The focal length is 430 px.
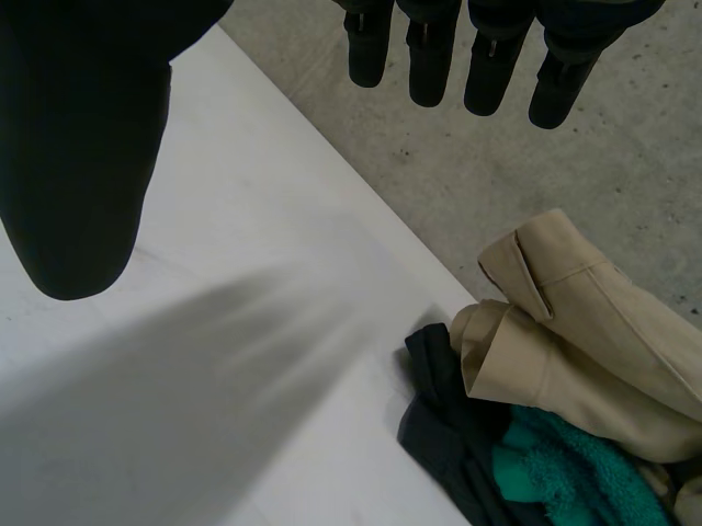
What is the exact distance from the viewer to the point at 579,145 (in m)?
0.58

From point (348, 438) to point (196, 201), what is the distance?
7.36 inches

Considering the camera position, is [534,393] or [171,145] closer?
[534,393]

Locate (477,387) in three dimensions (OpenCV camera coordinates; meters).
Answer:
(0.076, 0.075, 0.251)

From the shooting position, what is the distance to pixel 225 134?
1.370 ft

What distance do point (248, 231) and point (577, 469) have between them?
10.30 inches

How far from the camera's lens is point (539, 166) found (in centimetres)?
60.8

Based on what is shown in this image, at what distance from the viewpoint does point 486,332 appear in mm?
278

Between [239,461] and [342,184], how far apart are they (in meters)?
0.45

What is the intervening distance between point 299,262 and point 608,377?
22.2cm

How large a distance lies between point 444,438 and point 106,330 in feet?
0.67

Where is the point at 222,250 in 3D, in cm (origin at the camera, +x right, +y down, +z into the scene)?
(-8.2, -0.6, 28.4)

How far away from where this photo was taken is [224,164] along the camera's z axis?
1.214 feet

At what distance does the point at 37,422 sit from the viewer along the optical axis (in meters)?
0.14

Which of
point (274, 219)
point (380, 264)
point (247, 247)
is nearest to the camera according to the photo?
point (247, 247)

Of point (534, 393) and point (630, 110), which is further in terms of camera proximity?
point (630, 110)

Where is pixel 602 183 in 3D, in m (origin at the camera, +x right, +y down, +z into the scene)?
(0.348, -0.103, 0.584)

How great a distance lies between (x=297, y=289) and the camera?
0.32m

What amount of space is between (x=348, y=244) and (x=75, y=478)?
1.076 ft

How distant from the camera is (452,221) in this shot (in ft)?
2.18

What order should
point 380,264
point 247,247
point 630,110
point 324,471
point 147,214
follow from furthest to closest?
point 630,110, point 380,264, point 247,247, point 147,214, point 324,471

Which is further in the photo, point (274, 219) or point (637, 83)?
point (637, 83)

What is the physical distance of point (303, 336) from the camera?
281 mm
